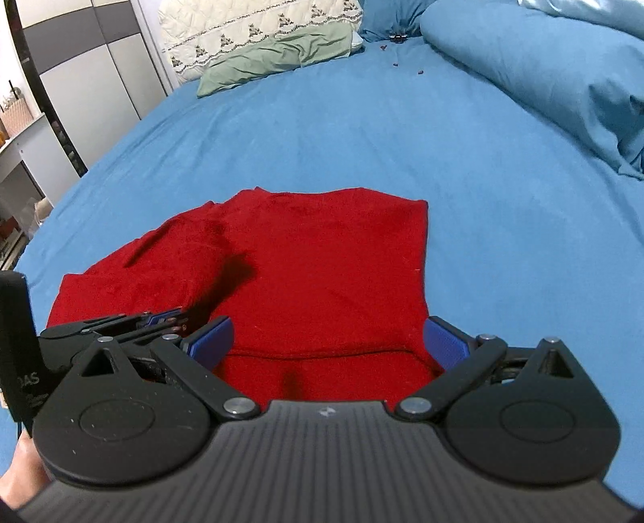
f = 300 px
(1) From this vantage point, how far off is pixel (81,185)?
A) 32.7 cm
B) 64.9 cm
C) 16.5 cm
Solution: B)
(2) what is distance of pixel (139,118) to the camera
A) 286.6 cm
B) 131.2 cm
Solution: B)
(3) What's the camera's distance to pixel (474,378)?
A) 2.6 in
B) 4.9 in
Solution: A)
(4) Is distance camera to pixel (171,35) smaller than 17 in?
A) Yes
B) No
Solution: B)
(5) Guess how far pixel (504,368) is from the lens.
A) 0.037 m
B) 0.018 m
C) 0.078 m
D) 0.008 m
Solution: C)
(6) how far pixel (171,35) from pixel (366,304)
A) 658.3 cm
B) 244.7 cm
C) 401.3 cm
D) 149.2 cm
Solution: D)
